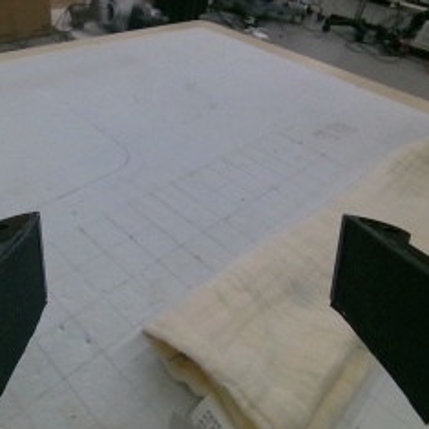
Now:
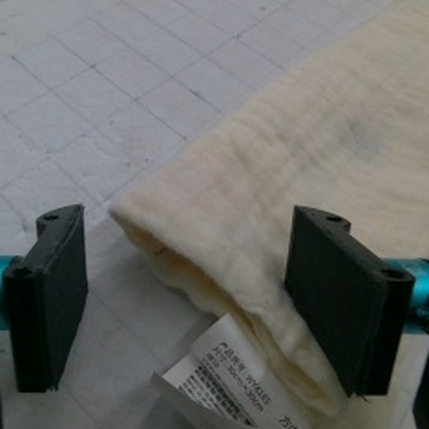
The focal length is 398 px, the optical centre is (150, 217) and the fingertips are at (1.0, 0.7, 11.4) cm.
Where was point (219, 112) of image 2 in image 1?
[212, 270]
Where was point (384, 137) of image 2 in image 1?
[314, 292]
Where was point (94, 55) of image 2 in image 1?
[131, 229]
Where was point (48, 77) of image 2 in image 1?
[102, 243]
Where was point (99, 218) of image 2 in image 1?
[133, 335]
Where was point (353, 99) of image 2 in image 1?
[294, 267]
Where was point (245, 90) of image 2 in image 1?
[229, 256]
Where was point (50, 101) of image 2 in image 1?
[103, 259]
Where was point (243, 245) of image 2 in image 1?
[219, 347]
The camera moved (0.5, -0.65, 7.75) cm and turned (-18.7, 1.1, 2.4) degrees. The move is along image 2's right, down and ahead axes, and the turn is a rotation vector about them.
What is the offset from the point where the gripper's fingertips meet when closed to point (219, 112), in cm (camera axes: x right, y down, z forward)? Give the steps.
In image 1: (212, 270)
Lens distortion: small
Without the rotation = (212, 270) rotated by (18.7, -1.1, -2.4) degrees = (204, 136)
Shift in y = 136 - 112 = 24 px
Pixels from centre = 136 - 217 = -81 px
Depth = (focal length · move down - pixels from centre · move ahead) / shift = (398 · (-0.65) - (-81) · 7.75) / 24 = (-258.7 - (-627.75)) / 24 = 369.05 / 24 = 15.4 cm
Right of the camera = (x - centre x) · depth / focal length = (219 - 150) · 15.4 / 398 = 2.7 cm
Down from the camera = (y - centre y) · depth / focal length = (112 - 217) · 15.4 / 398 = -4.1 cm
From the fingertips = (right, down, depth) - fingertips = (2.7, -4.1, 15.4) - (1.0, 0.7, 11.4) = (1.7, -4.8, 4.0) cm
Between the fingers? no
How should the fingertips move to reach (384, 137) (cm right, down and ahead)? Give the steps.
In image 1: (314, 292)
Lens distortion: small
Without the rotation = (314, 292) rotated by (18.7, -1.1, -2.4) degrees = (305, 154)
Shift in x = 305 - 384 = -79 px
Pixels from centre = 305 - 150 = 155 px
Depth = (focal length · move right - pixels from centre · move ahead) / shift = (398 · 0.5 - 155 · 7.75) / (-79) = (199 - 1201.25) / (-79) = -1002.25 / (-79) = 12.7 cm
Right of the camera = (x - centre x) · depth / focal length = (384 - 150) · 12.7 / 398 = 7.5 cm
Down from the camera = (y - centre y) · depth / focal length = (137 - 217) · 12.7 / 398 = -2.6 cm
From the fingertips = (right, down, depth) - fingertips = (7.5, -2.6, 12.7) - (1.0, 0.7, 11.4) = (6.5, -3.3, 1.3) cm
Between the fingers? no
